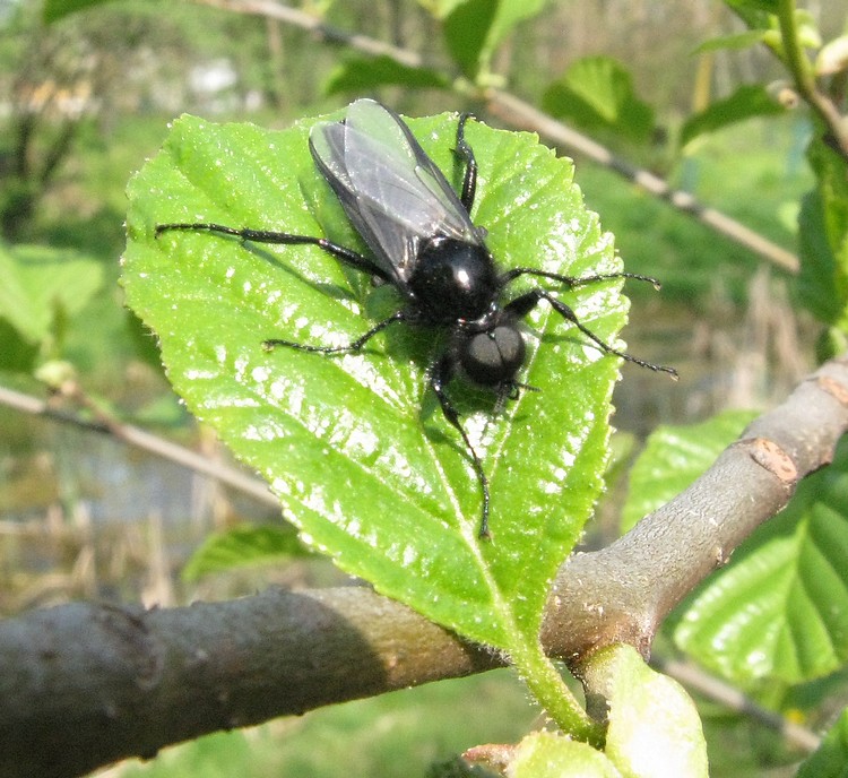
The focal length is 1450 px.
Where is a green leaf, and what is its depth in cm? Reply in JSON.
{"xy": [372, 396], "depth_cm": 4.4}
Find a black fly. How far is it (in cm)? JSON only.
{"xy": [427, 258], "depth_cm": 5.6}
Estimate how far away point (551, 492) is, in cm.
4.2
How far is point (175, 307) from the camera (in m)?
0.043
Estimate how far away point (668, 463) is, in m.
0.064
